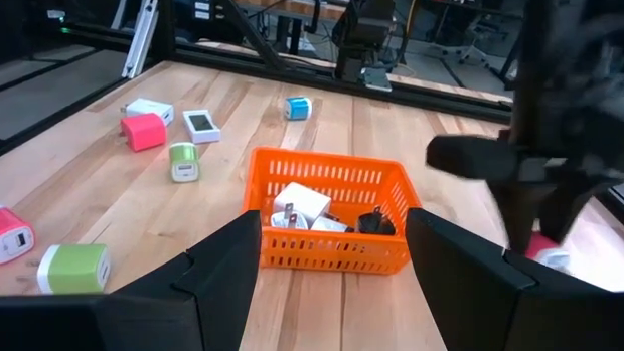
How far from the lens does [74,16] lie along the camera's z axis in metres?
0.642

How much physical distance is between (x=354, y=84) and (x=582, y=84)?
0.439 m

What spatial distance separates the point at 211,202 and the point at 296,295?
0.132m

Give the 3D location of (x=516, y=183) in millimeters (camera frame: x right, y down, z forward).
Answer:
(155, 6, 247)

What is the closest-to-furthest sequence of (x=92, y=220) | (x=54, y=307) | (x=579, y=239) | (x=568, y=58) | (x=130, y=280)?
1. (x=54, y=307)
2. (x=568, y=58)
3. (x=130, y=280)
4. (x=92, y=220)
5. (x=579, y=239)

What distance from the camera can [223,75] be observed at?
2.031 feet

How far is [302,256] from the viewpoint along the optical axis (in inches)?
10.63

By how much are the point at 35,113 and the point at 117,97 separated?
1.896 meters

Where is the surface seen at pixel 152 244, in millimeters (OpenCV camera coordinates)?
(-138, 60, 283)

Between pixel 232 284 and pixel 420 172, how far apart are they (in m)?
0.405

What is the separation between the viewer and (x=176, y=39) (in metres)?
0.632

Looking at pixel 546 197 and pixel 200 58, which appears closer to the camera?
pixel 546 197

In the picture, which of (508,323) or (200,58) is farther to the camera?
(200,58)

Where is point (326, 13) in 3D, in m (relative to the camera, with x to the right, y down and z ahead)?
(0.066, -0.731, 1.466)

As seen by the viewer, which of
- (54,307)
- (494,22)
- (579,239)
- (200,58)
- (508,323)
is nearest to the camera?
(54,307)

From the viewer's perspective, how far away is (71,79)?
2.251 metres

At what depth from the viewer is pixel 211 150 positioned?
41.0cm

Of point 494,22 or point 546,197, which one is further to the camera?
point 494,22

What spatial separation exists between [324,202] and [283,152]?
0.063 meters

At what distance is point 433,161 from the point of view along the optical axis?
0.268 m

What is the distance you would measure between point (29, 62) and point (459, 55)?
163.89 inches

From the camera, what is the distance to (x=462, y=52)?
12.102 feet

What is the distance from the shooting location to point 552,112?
23.2cm
